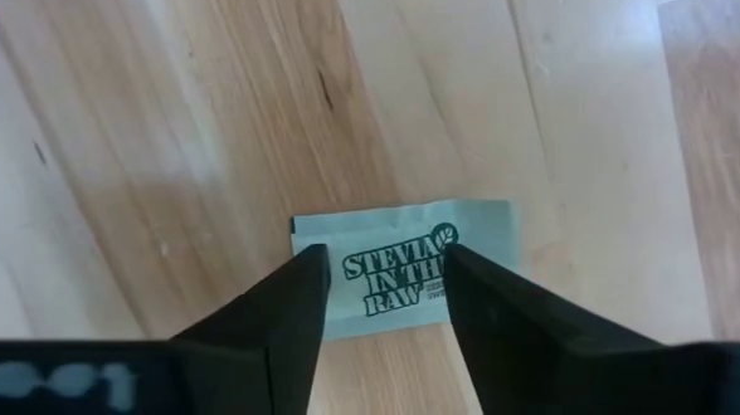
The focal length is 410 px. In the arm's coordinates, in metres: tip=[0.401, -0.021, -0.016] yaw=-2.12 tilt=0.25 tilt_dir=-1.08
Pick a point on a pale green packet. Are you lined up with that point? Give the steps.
Pale green packet: at (386, 240)
Spot straight below the gripper: (387, 263)
Offset right in the image ≈ -0.002 m
Offset up in the image ≈ 0.008 m
Image right, in the arm's axes = (cos(yaw), sin(yaw)) = (cos(-2.12), sin(-2.12)) = (-0.522, -0.853)
Image up, in the arm's axes = (-sin(yaw), cos(yaw)) = (0.853, -0.522)
Move = offset right * image right + offset up * image up = -0.002 * (-0.522, -0.853) + 0.008 * (0.853, -0.522) = (0.008, -0.002) m
New position = tip + move = (0.401, -0.021) + (0.008, -0.002) = (0.409, -0.023) m
Length of the move = sqrt(0.008^2 + (-0.002)^2) = 0.008 m
Lined up (within 0.02 m)? 0.008 < 0.02, so yes
